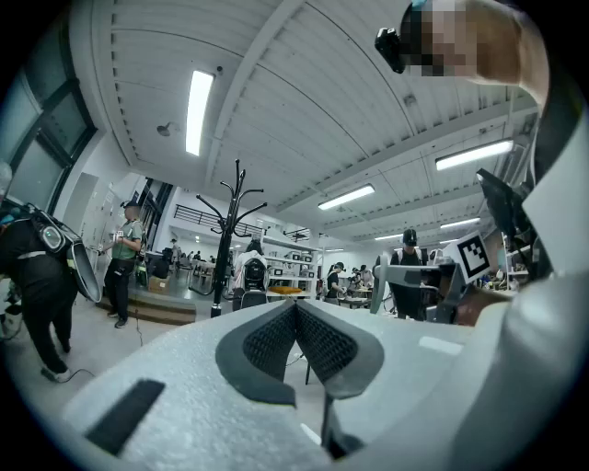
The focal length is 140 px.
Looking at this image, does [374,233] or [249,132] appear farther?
[374,233]

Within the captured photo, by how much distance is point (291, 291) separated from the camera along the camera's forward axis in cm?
330.3

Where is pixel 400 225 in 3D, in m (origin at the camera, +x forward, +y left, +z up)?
(4.028, -3.577, 0.217)

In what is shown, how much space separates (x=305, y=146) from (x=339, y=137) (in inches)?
19.73

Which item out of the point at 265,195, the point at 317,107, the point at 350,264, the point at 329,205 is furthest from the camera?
the point at 350,264

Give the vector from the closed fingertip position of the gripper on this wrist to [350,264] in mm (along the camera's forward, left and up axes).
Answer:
(4482, -1921, -1076)

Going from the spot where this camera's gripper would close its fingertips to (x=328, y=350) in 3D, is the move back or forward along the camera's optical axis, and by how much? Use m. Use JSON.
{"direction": "back", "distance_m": 0.043}

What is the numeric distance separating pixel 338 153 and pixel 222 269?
83.61 inches

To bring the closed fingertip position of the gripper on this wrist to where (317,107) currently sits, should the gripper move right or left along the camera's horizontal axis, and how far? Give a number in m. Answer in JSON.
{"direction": "right", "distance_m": 0.251}

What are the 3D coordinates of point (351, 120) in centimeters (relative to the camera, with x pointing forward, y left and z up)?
(133.8, -67.8, 135.9)

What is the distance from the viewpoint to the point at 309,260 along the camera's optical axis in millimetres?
3914

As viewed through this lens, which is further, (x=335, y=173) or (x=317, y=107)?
(x=335, y=173)

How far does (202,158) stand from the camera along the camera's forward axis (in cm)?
205.2

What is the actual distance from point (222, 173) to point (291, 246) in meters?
2.358

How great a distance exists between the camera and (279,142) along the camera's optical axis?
178.2cm

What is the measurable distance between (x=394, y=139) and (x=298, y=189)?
2.017m

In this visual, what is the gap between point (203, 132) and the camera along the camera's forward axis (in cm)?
150.0

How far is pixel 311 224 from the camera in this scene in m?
4.425

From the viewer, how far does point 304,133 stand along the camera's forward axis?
5.332 ft

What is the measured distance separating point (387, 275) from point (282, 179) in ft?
8.987

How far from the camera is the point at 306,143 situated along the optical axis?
1787mm

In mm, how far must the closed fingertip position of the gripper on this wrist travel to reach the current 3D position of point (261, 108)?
1953

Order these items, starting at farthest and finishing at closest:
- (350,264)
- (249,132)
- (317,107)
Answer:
1. (350,264)
2. (249,132)
3. (317,107)

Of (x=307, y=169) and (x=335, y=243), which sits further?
(x=335, y=243)

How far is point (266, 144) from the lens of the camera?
183.7 cm

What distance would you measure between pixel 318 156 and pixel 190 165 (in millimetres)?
2424

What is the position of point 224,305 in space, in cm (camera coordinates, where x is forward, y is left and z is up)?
(302.8, 178.1, -185.7)
